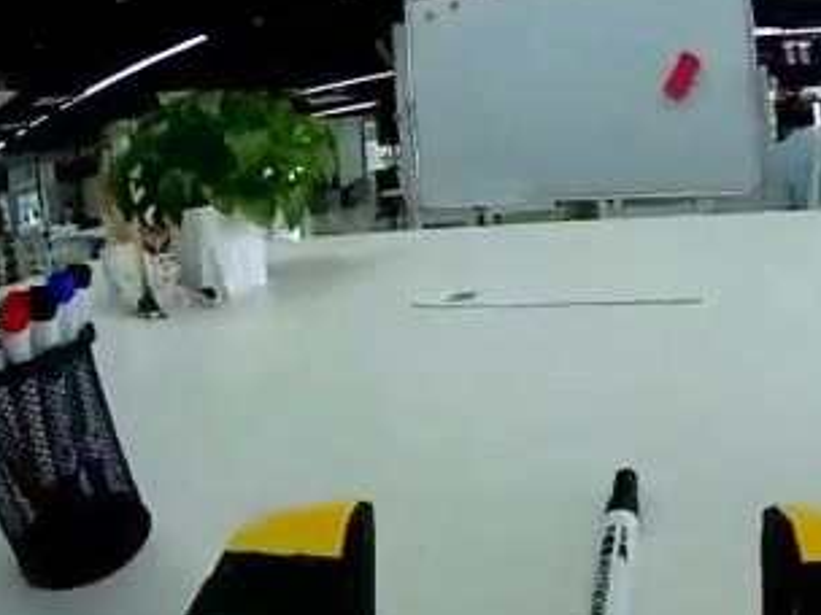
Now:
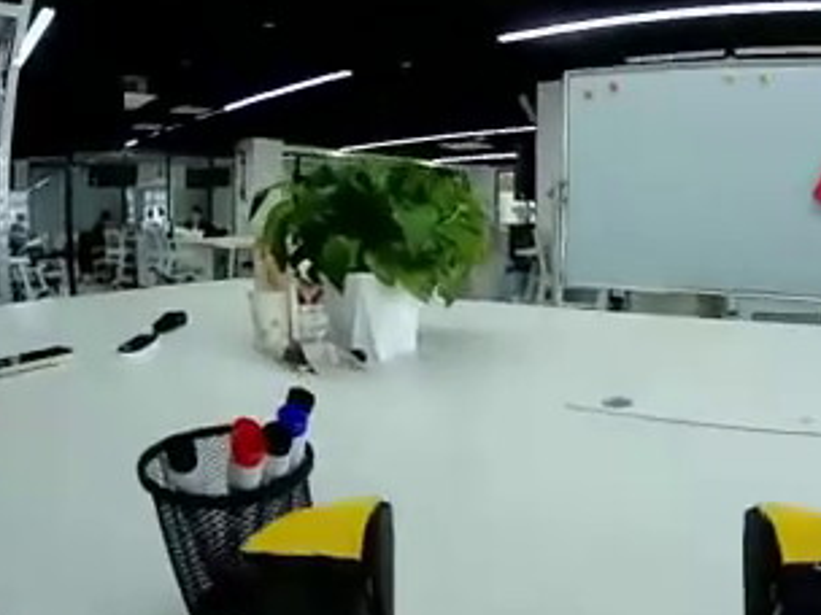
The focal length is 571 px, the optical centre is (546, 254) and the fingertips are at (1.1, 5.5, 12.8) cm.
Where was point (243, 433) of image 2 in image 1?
[15, 307]
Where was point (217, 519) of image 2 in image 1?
out of view
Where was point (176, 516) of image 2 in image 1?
out of view
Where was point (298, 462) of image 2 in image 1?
[74, 332]
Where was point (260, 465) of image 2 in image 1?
[26, 331]
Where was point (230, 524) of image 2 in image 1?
[14, 403]
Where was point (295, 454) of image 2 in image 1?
[66, 322]
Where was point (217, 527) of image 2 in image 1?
[1, 407]
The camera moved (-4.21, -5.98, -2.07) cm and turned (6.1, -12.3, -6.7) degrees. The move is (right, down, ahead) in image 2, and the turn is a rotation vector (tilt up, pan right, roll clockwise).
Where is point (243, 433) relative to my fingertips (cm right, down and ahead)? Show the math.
Match in image 1: (15, 307)
Lens distortion: too large to triangulate
Depth ≈ 19.6 cm
Right of the camera ≈ -12.1 cm
Down from the camera ≈ 7.2 cm
Offset = (right, down, depth) - fingertips = (-12.1, 7.2, 19.6) - (1.1, 5.5, 12.8) = (-13.2, 1.7, 6.8) cm
Between the fingers? no
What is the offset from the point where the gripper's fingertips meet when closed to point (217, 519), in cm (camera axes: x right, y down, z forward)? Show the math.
Match in image 1: out of view, so can't triangulate
Depth ≈ 18.4 cm
Right of the camera ≈ -13.3 cm
Down from the camera ≈ 10.7 cm
Offset = (right, down, depth) - fingertips = (-13.3, 10.7, 18.4) - (1.1, 5.5, 12.8) = (-14.4, 5.2, 5.6) cm
Between the fingers? no
